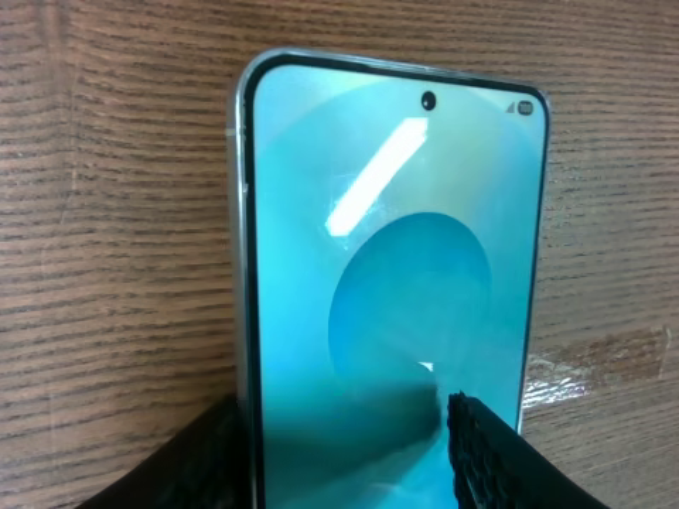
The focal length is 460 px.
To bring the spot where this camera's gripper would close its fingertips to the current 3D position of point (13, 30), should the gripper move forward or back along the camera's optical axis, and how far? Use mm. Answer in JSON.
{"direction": "back", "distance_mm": 20}

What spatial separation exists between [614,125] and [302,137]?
85mm

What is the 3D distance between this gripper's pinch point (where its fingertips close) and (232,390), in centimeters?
2.6

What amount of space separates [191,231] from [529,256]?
7.0cm

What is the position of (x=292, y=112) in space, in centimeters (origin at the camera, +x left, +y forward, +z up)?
(0.8, 7.8, 2.4)

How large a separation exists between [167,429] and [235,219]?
46mm

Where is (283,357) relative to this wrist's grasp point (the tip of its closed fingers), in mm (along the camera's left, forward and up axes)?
(13, -11, 15)

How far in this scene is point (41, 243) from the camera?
0.266 feet

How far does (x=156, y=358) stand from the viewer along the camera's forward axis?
90 mm

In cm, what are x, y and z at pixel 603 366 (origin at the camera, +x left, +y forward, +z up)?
(-7.6, 12.8, -3.2)

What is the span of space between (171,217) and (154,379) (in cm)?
3.2

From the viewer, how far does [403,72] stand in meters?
0.083

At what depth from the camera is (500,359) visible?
0.100 metres

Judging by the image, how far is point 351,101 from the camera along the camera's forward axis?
8.1 cm

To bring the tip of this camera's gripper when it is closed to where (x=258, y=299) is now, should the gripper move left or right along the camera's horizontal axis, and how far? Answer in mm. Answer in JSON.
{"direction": "left", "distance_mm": 17}

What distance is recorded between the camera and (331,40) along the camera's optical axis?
0.090 metres

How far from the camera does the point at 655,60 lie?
0.115 metres

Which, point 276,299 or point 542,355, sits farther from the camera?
point 542,355

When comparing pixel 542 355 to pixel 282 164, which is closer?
pixel 282 164

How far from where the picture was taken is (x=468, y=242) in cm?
9.2

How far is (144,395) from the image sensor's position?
9.1cm

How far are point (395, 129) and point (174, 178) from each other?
41mm

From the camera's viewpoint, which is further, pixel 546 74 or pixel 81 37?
pixel 546 74

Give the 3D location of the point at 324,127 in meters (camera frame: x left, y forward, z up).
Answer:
(0.003, 0.080, 0.022)

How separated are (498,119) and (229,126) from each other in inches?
2.05
